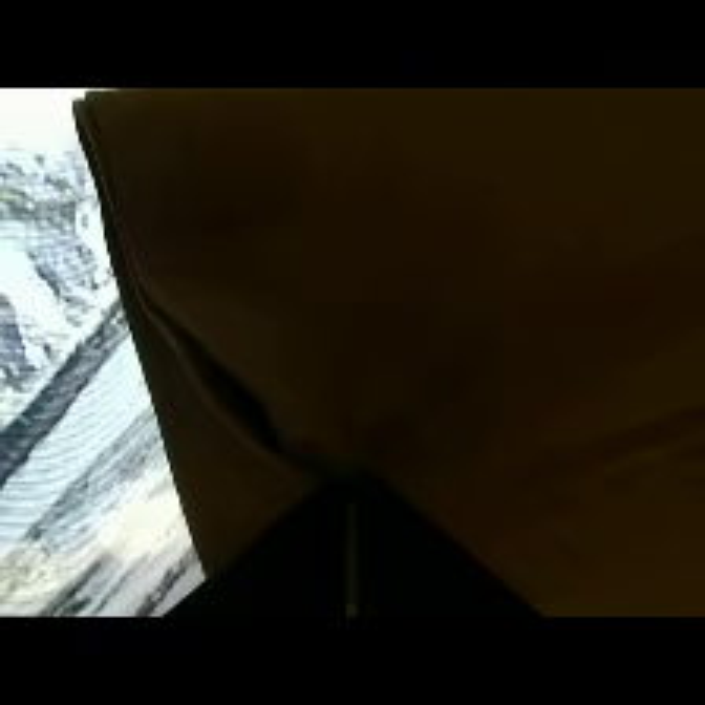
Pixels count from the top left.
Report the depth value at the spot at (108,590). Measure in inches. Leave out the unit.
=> 12.1
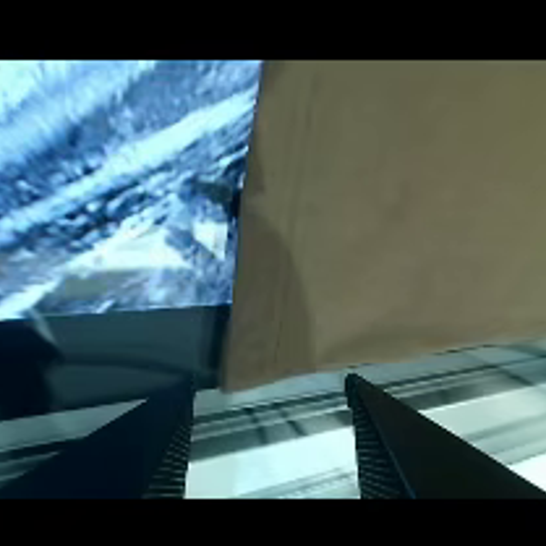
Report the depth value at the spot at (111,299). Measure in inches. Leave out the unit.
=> 10.2
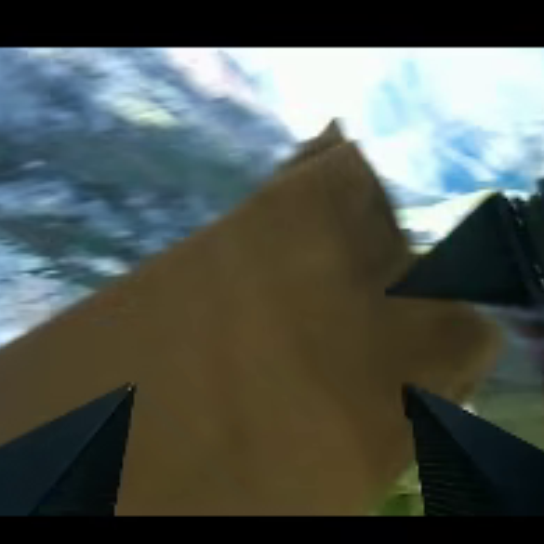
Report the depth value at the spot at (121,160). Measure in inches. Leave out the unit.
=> 16.4
